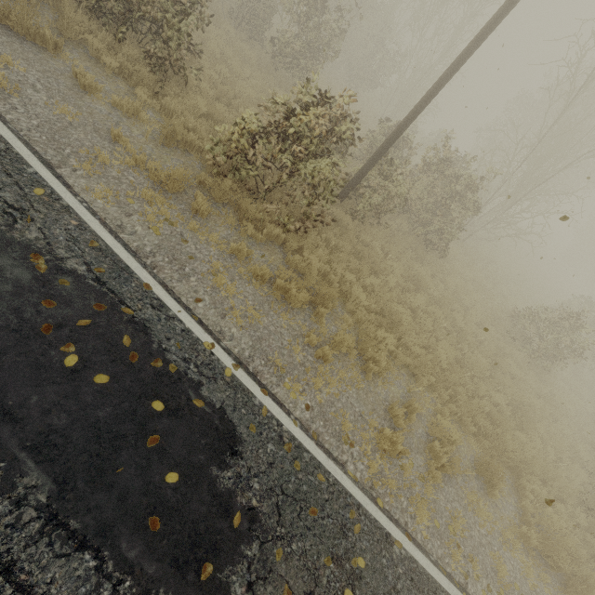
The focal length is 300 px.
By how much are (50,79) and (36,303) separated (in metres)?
5.49

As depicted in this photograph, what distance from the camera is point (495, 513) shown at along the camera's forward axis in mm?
6578

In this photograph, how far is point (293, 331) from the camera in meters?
6.10

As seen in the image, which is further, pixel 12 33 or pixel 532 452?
pixel 532 452

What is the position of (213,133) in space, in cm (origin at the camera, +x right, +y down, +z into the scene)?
(-238, -463, 840)

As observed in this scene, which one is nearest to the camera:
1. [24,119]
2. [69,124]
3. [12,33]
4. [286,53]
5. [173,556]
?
[173,556]

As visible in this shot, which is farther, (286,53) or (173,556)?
(286,53)

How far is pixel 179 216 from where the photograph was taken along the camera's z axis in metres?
5.97

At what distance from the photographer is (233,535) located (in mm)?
3447

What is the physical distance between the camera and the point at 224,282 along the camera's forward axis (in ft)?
18.7

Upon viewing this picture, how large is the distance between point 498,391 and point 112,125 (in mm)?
13123

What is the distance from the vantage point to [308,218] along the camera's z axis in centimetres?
732

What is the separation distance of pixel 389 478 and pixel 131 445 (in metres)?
4.44

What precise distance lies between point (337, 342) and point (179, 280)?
3.37 metres

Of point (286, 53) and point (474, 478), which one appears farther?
point (286, 53)

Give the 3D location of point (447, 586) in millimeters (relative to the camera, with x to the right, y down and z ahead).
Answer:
(2401, 4617, 4758)

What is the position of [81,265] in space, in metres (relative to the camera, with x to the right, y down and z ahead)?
(-3.03, -0.45, 4.18)

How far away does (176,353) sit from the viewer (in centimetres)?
427

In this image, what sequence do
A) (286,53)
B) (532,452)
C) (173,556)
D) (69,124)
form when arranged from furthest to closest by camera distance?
(286,53) → (532,452) → (69,124) → (173,556)

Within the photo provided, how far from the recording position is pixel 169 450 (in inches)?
140

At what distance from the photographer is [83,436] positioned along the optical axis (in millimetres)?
3154

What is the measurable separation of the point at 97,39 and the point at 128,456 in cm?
923

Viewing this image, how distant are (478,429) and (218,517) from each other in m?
7.65
